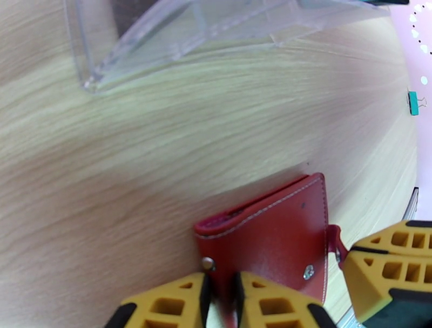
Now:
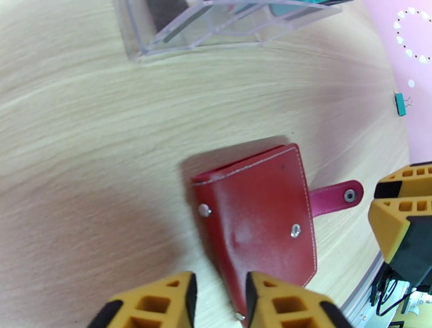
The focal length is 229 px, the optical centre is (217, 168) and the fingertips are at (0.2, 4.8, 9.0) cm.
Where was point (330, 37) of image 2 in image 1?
[352, 31]
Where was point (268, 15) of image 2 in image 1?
[294, 14]
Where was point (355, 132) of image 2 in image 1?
[373, 146]
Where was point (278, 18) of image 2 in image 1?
[307, 18]
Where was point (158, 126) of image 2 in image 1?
[128, 186]
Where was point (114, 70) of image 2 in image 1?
[61, 107]
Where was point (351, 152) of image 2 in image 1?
[367, 170]
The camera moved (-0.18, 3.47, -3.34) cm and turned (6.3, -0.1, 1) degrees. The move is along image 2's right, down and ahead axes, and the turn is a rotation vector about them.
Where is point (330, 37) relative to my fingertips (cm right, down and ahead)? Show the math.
In image 1: (352, 31)
Lens distortion: too large to triangulate
Depth ≈ 20.5 cm
Right of the camera ≈ 13.2 cm
Down from the camera ≈ -15.3 cm
Offset = (right, down, depth) - fingertips = (13.2, -15.3, 20.5) - (0.2, 4.8, 9.0) = (13.0, -20.1, 11.5) cm
Would the fingertips close on that exact spot? no
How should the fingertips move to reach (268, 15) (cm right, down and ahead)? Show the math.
In image 1: (294, 14)
Lens distortion: too large to triangulate
Depth ≈ 10.5 cm
Right of the camera ≈ 2.9 cm
Down from the camera ≈ -8.7 cm
Offset = (right, down, depth) - fingertips = (2.9, -8.7, 10.5) - (0.2, 4.8, 9.0) = (2.7, -13.5, 1.5) cm
Would the fingertips close on that exact spot? no
